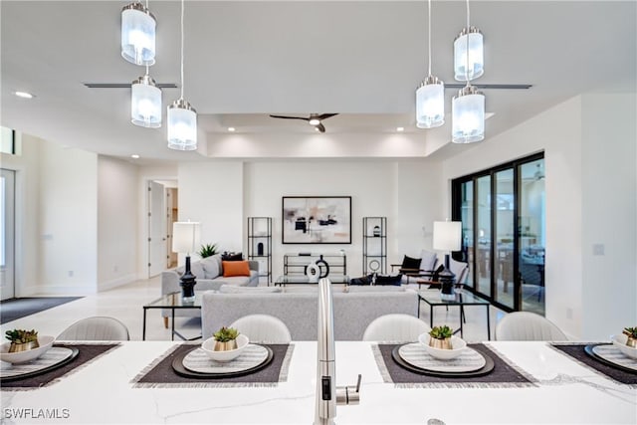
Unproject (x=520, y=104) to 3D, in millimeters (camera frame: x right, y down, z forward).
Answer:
(2168, -1167, 3529)

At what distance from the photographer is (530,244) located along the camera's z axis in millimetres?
4336

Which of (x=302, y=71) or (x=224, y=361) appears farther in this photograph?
(x=302, y=71)

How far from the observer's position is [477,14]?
1993 millimetres

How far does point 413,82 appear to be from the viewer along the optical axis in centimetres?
302

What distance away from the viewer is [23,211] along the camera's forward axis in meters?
5.89

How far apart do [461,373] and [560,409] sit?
0.31 m

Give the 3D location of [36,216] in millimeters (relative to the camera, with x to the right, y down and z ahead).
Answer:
(-5262, 74, 6117)

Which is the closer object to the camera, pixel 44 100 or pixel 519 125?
pixel 44 100

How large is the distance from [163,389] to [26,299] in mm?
6429

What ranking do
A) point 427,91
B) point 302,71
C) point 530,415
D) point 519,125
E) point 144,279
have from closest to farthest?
point 530,415, point 427,91, point 302,71, point 519,125, point 144,279

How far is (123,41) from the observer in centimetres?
134

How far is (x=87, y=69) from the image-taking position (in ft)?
8.82

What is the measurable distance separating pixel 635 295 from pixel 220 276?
5296 mm

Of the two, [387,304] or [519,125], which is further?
[519,125]

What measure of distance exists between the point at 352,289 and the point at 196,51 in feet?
8.55

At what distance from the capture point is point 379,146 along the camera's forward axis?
20.9 ft

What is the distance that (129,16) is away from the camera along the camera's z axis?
1.31 m

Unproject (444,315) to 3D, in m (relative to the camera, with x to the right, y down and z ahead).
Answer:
(1.85, 1.50, 4.81)

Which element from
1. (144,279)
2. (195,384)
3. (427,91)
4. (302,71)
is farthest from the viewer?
(144,279)

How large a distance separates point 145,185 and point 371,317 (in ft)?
21.4

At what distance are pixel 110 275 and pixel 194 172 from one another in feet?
8.65

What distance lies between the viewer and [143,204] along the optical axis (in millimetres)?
7457
